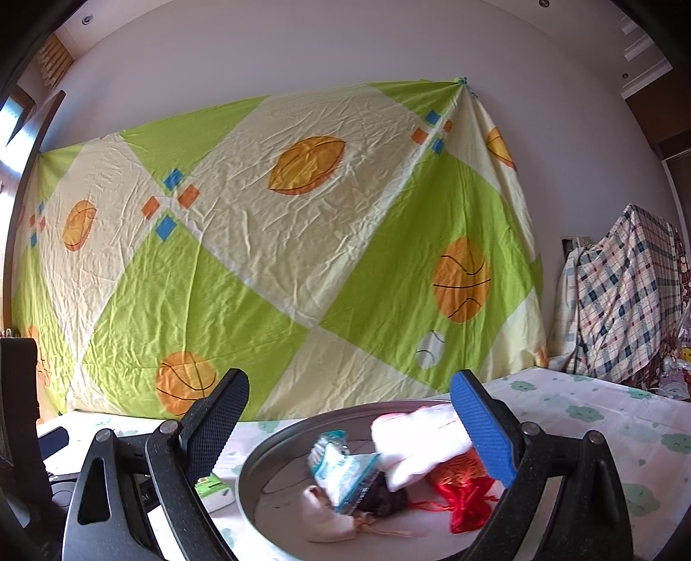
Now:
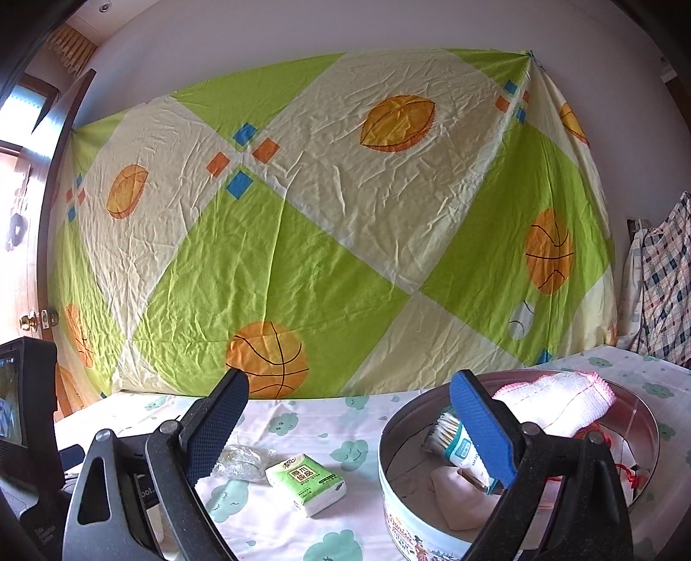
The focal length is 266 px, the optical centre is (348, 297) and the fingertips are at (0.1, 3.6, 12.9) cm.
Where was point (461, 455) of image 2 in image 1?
[322, 476]
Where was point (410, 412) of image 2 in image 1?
[288, 437]
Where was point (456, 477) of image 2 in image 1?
[308, 495]
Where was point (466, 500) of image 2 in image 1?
[314, 515]
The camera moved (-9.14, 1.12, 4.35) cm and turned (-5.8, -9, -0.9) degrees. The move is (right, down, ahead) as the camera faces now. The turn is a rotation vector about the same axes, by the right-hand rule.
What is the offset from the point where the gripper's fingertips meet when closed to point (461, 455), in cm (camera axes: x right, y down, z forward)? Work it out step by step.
In image 1: (322, 476)
Lens distortion: too large to triangulate
Depth by eye ≈ 18.7 cm
Right of the camera ≈ 9.9 cm
Down from the camera ≈ 13.9 cm
Offset = (right, down, depth) - fingertips = (9.9, 13.9, 18.7) - (0.1, 3.6, 12.9) = (9.8, 10.3, 5.8) cm
Between the fingers? no
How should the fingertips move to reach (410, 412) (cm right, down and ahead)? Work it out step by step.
In image 1: (288, 437)
Lens distortion: too large to triangulate
Depth by eye ≈ 26.0 cm
Right of the camera ≈ 6.6 cm
Down from the camera ≈ 12.4 cm
Offset = (right, down, depth) - fingertips = (6.6, 12.4, 26.0) - (0.1, 3.6, 12.9) = (6.5, 8.8, 13.1) cm
Between the fingers? no
